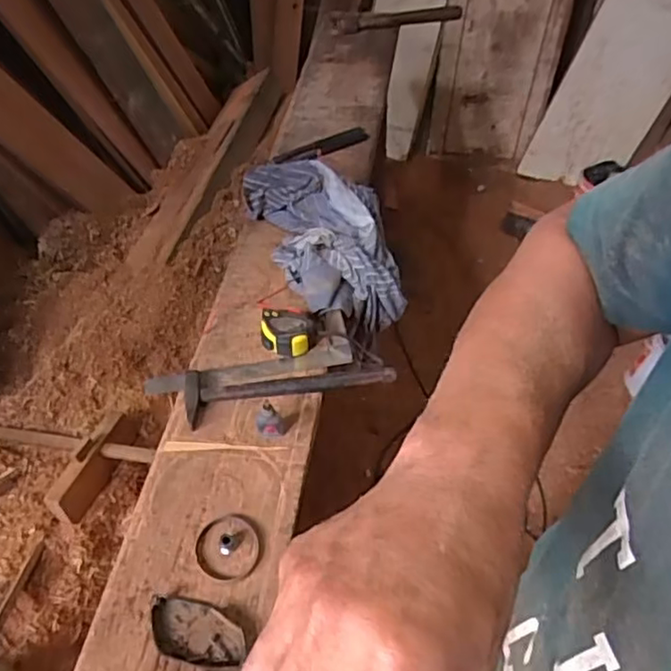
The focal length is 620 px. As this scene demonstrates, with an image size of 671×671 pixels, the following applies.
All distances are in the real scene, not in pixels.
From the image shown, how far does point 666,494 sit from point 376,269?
0.739m

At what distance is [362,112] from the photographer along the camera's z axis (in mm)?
1333

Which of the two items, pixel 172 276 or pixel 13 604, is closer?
pixel 13 604

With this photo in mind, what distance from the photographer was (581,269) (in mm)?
375

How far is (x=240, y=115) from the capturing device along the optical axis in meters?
1.712

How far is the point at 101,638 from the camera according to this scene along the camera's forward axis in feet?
2.167

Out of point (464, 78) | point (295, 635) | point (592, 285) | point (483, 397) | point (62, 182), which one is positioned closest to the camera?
point (295, 635)

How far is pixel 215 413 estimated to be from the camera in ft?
2.785

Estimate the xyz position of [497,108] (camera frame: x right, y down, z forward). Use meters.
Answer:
(0.606, -0.860, 2.402)

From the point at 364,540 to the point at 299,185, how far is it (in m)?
0.926

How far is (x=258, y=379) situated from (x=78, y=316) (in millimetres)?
519

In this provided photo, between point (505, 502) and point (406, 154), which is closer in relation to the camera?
point (505, 502)

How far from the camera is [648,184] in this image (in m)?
0.347

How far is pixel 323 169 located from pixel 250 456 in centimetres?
54.0

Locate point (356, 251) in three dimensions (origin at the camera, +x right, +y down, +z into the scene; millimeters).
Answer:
(31, -134, 988)

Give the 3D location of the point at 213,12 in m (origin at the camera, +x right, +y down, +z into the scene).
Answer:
(-0.449, -1.182, 2.236)

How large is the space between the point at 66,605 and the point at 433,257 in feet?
5.281

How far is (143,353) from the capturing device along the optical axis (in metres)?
1.118

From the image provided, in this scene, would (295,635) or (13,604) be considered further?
(13,604)

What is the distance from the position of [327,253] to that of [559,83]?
5.642 ft

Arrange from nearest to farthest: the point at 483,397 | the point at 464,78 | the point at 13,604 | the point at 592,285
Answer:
the point at 483,397 → the point at 592,285 → the point at 13,604 → the point at 464,78

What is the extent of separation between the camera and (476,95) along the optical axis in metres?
2.367

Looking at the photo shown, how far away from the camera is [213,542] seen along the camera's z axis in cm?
72.8
